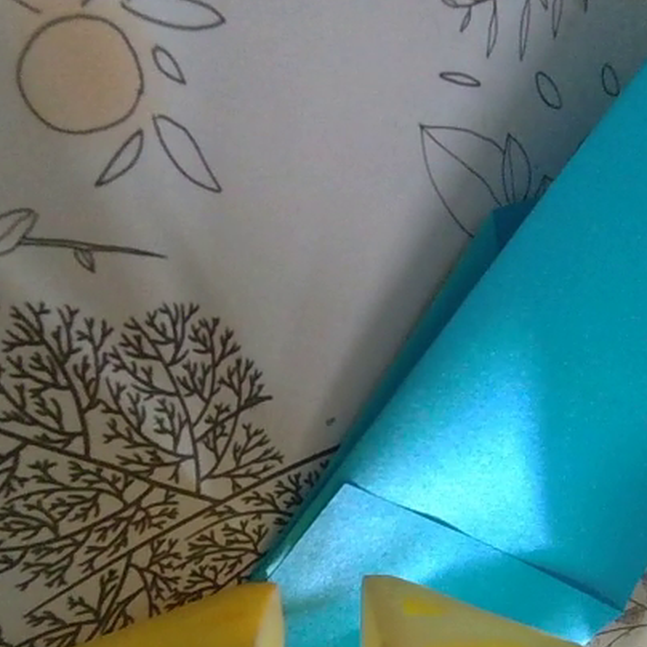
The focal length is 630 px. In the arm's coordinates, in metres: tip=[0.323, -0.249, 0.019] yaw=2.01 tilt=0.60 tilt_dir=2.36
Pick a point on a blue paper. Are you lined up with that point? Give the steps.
Blue paper: pixel (362, 535)
Going straight down, the gripper lands at: (313, 604)
Gap right in the picture ≈ 0.009 m
Gap up in the picture ≈ 0.009 m
Picture right, in the arm's axes = (cos(yaw), sin(yaw)) = (cos(2.01), sin(2.01)) = (-0.425, 0.905)
Picture up, in the arm's axes = (-sin(yaw), cos(yaw)) = (-0.905, -0.425)
Move = gap right * picture right + gap up * picture up = 0.009 * (-0.425, 0.905) + 0.009 * (-0.905, -0.425) = (-0.012, 0.004) m
New position = tip + move = (0.323, -0.249) + (-0.012, 0.004) = (0.311, -0.245) m
Length of the move = sqrt((-0.012)^2 + 0.004^2) = 0.013 m
Lined up (within 0.02 m)? 0.013 < 0.02, so yes
